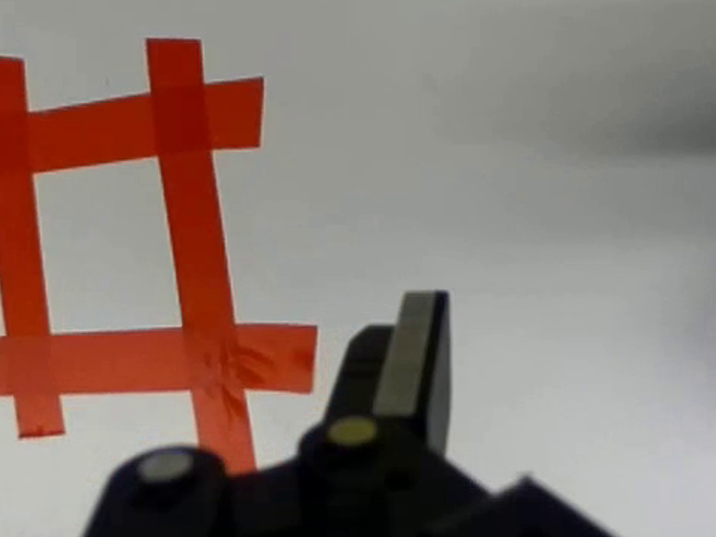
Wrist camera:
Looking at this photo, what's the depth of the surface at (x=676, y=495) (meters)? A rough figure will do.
0.23 meters
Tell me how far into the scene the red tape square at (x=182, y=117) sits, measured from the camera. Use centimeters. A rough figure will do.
29 centimeters
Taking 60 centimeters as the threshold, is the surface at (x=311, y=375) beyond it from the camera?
no
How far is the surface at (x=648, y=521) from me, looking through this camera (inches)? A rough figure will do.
9 inches
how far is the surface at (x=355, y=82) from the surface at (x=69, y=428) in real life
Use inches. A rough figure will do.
6 inches
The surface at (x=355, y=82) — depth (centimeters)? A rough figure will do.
26 centimeters
